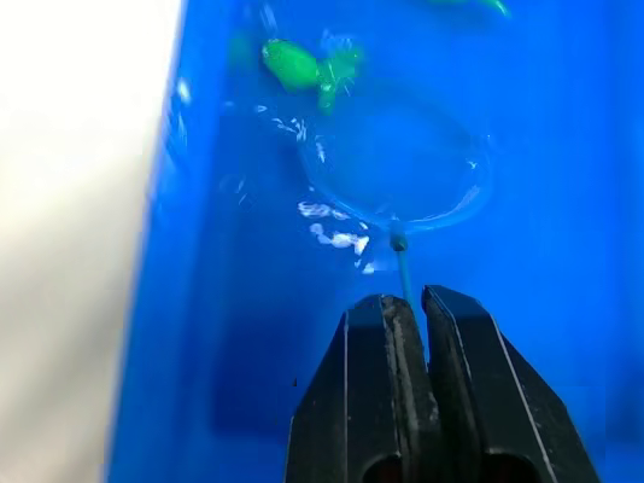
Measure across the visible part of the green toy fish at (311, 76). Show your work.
Physical span ≈ 2.9 cm
Edge pixels: (271, 73), (353, 81)
Span in pixels = sqrt((353 - 271)^2 + (81 - 73)^2) = 82 px
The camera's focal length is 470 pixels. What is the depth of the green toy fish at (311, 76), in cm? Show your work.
Depth = focal length * physical span / span in pixels = 470 * 2.9 / 82 = 16.6 cm
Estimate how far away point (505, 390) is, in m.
0.063
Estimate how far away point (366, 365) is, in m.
0.067
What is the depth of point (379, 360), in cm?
6.8
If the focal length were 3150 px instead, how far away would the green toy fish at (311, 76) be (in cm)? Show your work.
Depth = focal length * physical span / span in pixels = 3150 * 2.9 / 82 = 111.4 cm
